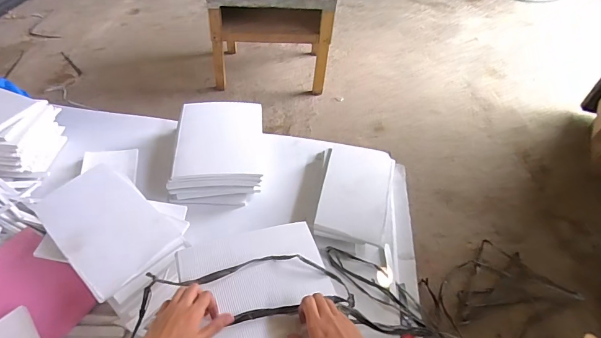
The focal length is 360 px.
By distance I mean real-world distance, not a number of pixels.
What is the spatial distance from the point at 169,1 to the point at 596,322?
2.157m

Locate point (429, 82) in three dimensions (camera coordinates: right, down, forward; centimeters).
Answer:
(52.2, -36.0, 148.7)

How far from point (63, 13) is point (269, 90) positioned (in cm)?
124.4

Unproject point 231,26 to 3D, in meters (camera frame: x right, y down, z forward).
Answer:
(-0.238, -0.491, 1.179)

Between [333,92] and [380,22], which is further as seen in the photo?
[380,22]

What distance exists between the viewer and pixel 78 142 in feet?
3.411

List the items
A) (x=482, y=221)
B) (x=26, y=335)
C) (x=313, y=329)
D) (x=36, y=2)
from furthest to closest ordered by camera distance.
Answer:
(x=36, y=2) → (x=482, y=221) → (x=26, y=335) → (x=313, y=329)

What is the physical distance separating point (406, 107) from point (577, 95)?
62.9cm

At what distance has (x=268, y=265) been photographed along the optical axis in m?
0.563

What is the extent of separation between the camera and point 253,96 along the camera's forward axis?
1337 mm

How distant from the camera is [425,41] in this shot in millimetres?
1690

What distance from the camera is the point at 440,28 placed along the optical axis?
1.795 meters

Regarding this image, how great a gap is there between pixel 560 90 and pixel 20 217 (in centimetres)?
183.8

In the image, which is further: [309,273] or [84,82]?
[84,82]

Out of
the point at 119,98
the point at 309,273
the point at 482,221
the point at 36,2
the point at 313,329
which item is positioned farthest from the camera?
the point at 36,2

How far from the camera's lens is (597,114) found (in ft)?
4.165

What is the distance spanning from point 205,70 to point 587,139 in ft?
4.455

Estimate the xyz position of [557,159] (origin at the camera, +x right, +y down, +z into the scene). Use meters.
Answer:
(0.794, -0.034, 1.175)

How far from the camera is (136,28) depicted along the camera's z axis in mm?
1662

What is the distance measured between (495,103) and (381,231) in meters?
0.895

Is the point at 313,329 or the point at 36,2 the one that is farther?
the point at 36,2

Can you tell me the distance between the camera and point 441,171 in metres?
1.154

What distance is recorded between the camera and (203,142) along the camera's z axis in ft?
3.075
